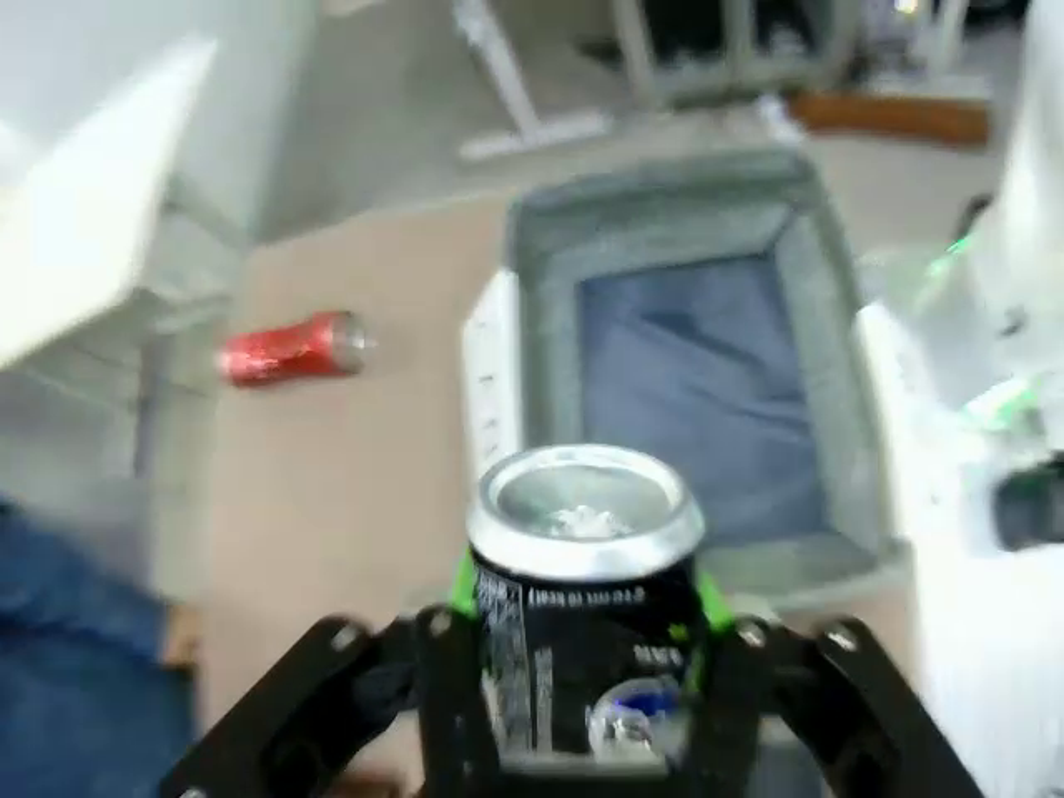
> Would a 9.7 centimetres slot accommodate the red can near (293, 353) widthwise? Yes or no?
yes
> please estimate depth for the CAN basket near (665, 213)
Somewhere near 42.3 centimetres.
> When you look at this photo, can you tell me which of the two, the table near (359, 482) or the dark can near (584, 574), is positioned farther away from the camera that took it?
The table is more distant.
